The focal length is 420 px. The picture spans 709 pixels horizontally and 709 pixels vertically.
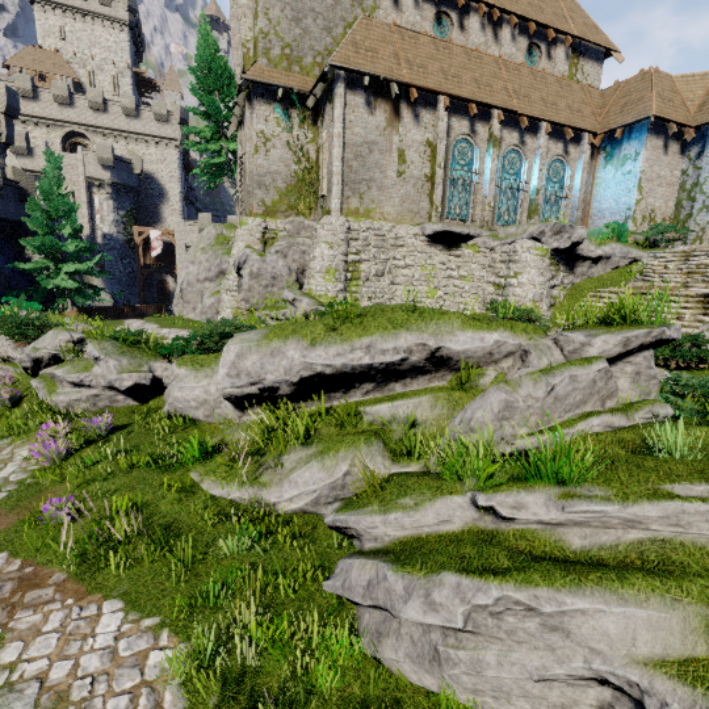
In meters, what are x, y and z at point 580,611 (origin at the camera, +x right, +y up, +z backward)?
(1.92, -2.18, -3.34)

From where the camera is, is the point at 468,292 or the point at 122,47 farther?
the point at 122,47

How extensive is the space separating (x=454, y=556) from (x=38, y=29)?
249 ft

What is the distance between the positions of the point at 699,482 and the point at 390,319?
620 cm

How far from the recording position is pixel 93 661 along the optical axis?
4.89m

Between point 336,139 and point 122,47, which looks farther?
point 122,47

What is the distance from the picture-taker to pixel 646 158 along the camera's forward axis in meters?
20.7

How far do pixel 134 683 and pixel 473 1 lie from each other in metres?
29.4

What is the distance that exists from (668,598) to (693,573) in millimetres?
462

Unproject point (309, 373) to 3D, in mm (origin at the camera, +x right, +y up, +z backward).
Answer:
(-950, -433, -9124)

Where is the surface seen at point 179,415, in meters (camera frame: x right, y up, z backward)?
(-4.66, -1.67, -11.47)

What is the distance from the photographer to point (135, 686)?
4.58 meters

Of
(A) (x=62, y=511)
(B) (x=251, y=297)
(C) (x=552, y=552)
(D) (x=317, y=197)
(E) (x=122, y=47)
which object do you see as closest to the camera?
(C) (x=552, y=552)

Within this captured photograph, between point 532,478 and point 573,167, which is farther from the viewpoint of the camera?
point 573,167

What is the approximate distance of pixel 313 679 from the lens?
15.2 ft

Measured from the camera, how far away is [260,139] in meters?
20.3

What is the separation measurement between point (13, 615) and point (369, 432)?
5649 millimetres

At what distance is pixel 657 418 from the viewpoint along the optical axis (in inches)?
254

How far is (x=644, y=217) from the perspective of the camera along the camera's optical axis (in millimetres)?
21345

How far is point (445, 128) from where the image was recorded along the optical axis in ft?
64.4

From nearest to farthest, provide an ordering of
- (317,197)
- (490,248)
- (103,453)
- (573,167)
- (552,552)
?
(552,552), (103,453), (490,248), (317,197), (573,167)

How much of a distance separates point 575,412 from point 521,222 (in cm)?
1869

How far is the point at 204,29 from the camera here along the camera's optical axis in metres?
28.2
